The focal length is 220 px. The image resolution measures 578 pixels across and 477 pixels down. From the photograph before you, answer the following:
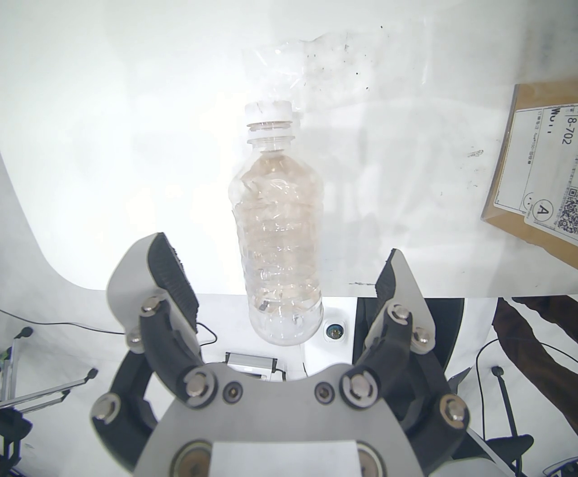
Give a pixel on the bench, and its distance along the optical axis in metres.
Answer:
[134, 134], 0.173 metres

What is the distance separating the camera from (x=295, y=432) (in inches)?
2.00

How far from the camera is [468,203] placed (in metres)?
0.185

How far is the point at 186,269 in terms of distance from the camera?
229 millimetres

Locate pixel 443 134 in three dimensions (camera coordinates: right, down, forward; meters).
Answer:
(0.128, -0.083, 0.162)

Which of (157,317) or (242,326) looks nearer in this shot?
(157,317)

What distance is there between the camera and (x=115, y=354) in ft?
3.959

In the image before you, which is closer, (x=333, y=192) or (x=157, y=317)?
(x=157, y=317)

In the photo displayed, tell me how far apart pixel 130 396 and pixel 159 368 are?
0.016 m

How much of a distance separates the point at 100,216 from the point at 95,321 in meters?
1.300

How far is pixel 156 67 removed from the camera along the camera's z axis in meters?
0.152

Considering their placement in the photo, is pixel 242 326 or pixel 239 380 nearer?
pixel 239 380

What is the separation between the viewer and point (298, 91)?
0.156 m

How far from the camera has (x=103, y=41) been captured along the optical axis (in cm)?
14.4

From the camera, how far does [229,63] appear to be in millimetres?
150

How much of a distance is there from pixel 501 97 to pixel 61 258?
44.8 centimetres

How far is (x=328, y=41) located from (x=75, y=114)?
0.210 metres

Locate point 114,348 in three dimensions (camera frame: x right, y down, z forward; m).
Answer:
(-0.954, 0.622, 1.185)
